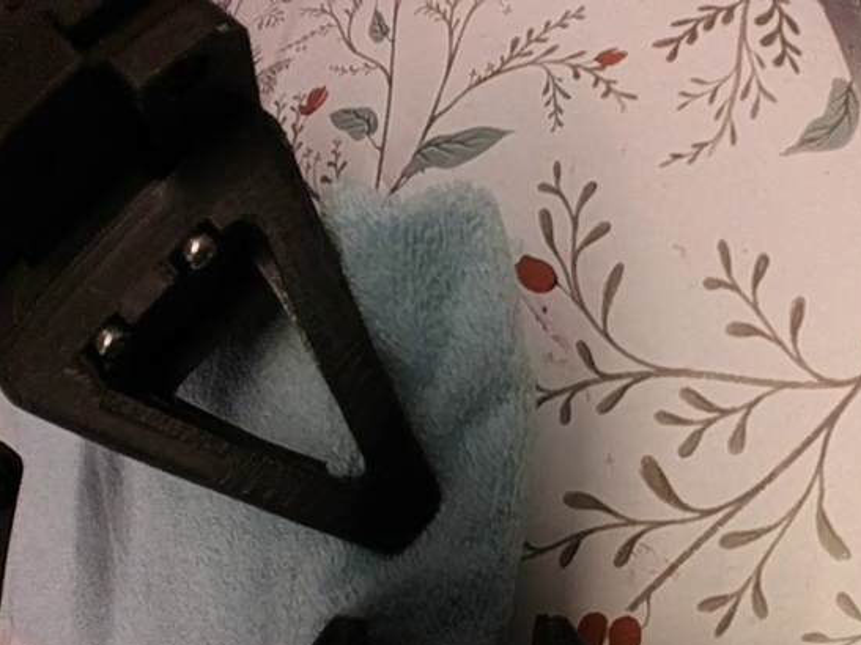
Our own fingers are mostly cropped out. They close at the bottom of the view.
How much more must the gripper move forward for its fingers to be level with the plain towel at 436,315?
4.4 centimeters
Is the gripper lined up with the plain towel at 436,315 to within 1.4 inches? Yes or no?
No
